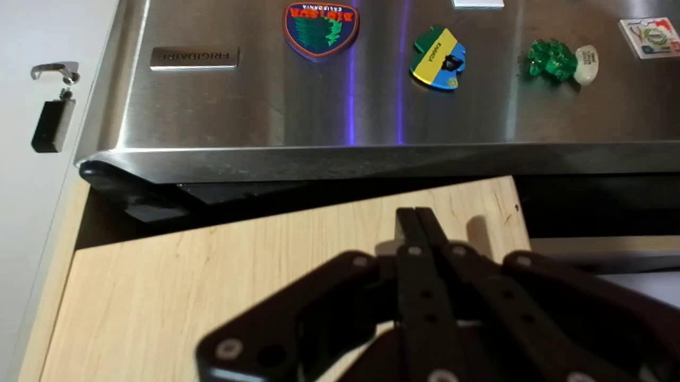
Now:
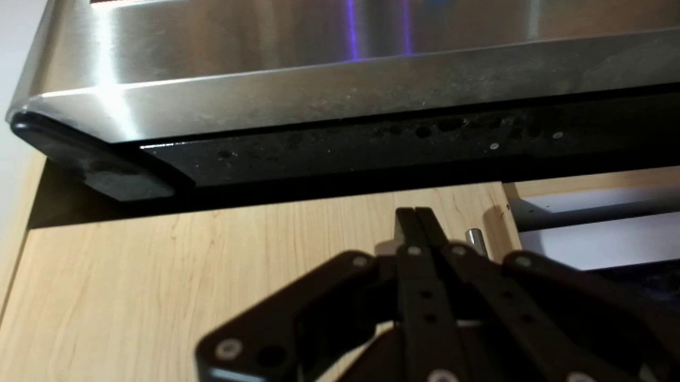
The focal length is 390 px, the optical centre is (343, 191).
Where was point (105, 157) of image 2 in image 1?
[150, 196]
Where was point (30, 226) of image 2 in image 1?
[76, 247]
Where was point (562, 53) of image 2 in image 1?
[532, 150]
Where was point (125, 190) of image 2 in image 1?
[157, 217]
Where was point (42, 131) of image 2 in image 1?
[104, 176]
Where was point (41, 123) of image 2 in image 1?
[104, 169]
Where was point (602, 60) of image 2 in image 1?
[562, 156]
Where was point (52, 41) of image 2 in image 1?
[113, 96]
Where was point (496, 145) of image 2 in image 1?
hidden
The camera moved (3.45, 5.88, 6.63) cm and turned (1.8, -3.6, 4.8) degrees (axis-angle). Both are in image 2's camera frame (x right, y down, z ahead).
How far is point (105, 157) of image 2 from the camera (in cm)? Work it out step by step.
Same point in image 1: (150, 196)
Lens distortion: small
Without the rotation = (150, 196) rotated by (-1.8, 3.6, -4.8) degrees = (181, 223)
Shift in x = 181 − 105 = 76 px
Pixels from centre = 181 − 343 = -162 px
Depth = (focal length × move right − pixels from centre × move ahead) / shift = (390 × 3.45 − (-162) × 6.63) / 76 = (1345.5 − (-1074.06)) / 76 = 2419.56 / 76 = 31.8 cm
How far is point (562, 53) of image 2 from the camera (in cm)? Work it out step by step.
Same point in image 1: (532, 150)
Lens distortion: small
Without the rotation = (532, 150) rotated by (-1.8, 3.6, -4.8) degrees = (559, 144)
Shift in y = 144 − 53 = 91 px
Pixels from centre = 144 − 191 = -47 px
Depth = (focal length × move down − pixels from centre × move ahead) / shift = (390 × 5.88 − (-47) × 6.63) / 91 = (2293.2 − (-311.61)) / 91 = 2604.81 / 91 = 28.6 cm
